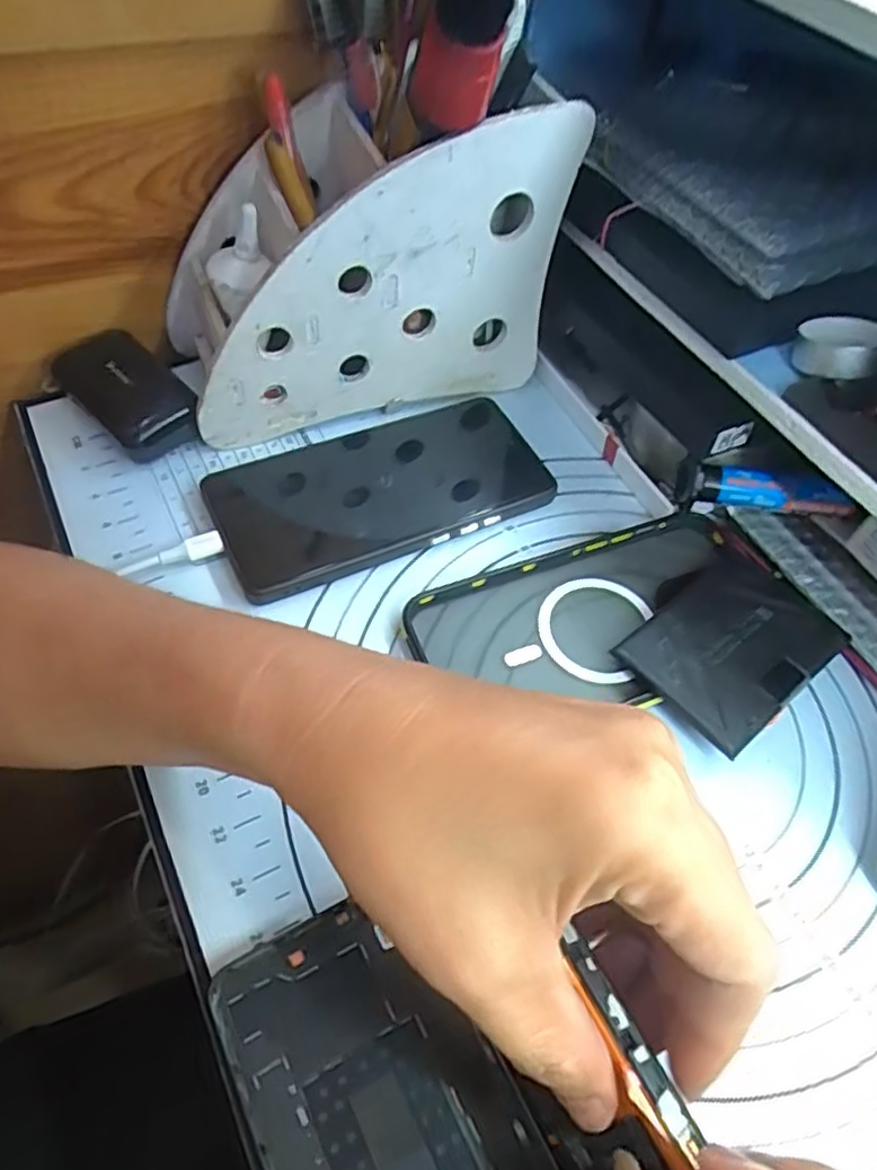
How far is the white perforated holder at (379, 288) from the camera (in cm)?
35.1
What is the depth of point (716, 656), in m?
0.301
